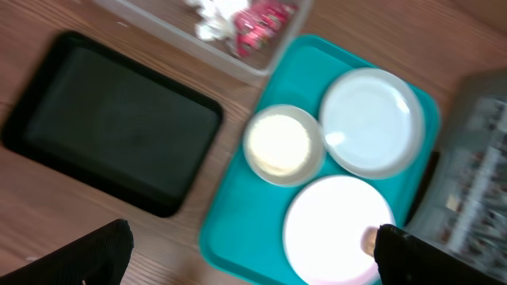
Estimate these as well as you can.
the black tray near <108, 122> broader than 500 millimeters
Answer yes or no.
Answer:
No.
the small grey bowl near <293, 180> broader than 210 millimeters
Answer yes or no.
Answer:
No.
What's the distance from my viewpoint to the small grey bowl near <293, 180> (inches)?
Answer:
15.7 inches.
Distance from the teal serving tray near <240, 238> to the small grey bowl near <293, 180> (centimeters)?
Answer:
12.7 centimeters.
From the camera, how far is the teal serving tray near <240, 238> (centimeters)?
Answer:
41.2 centimeters.
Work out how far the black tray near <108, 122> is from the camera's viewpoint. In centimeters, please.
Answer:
39.7 centimeters.
